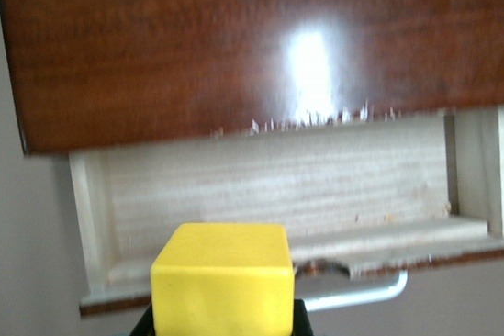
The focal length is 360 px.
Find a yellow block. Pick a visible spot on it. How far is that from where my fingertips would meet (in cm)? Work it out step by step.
Where the fingertips would meet: pixel (230, 318), depth ≈ 16.4 cm
Yellow block: pixel (224, 277), depth ≈ 12.5 cm
Forward = object depth - fingertip depth = 12.5 - 16.4 = -3.9 cm
Right of the fingertips ≈ 0.0 cm
Down from the fingertips ≈ -2.9 cm
Straight-line distance = sqrt(forward^2 + right^2 + down^2) = sqrt((-3.9)^2 + 0.0^2 + (-2.9)^2) = 4.9 cm
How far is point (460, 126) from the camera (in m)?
0.314
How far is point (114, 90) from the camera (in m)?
0.207
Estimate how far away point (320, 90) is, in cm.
22.1
